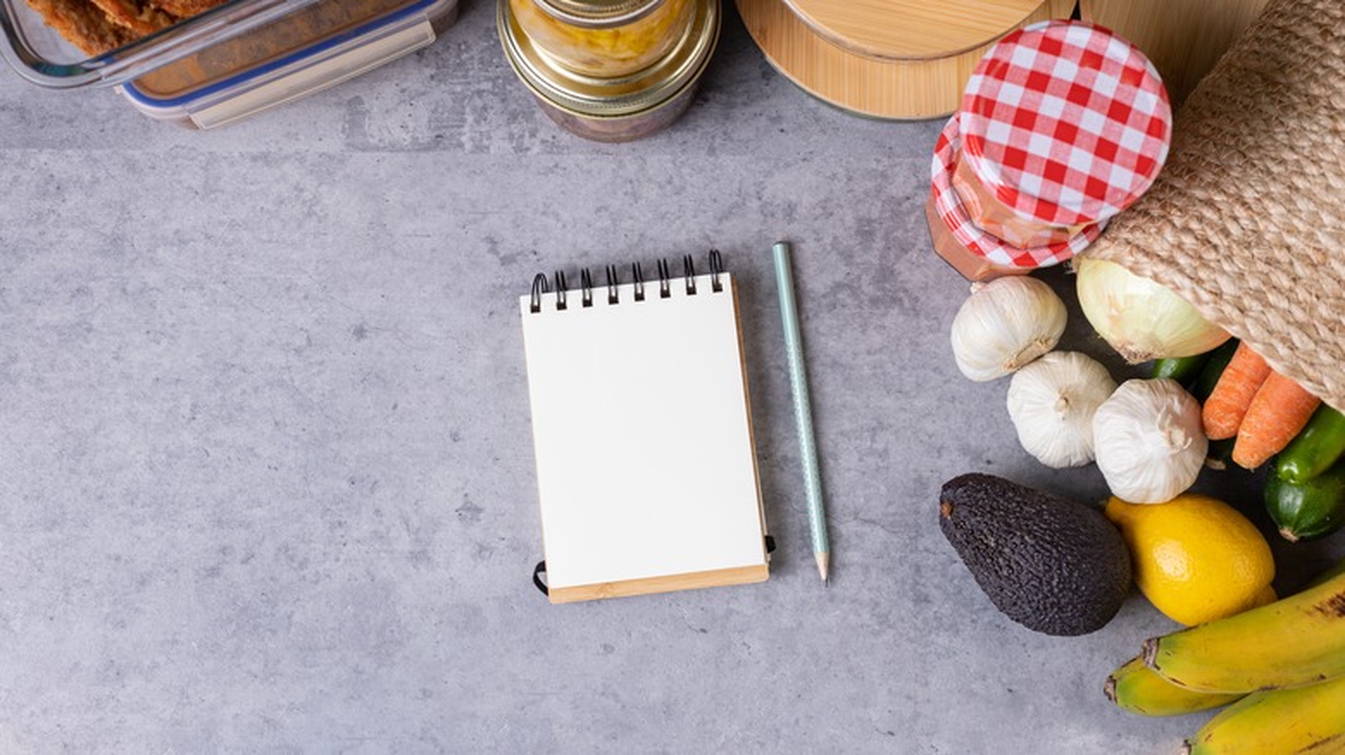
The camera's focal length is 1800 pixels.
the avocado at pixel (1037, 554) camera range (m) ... 0.869
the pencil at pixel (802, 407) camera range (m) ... 0.926
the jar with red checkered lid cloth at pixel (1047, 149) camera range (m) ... 0.803
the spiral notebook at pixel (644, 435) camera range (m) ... 0.920
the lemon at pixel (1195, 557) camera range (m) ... 0.876
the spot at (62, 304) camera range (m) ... 0.940
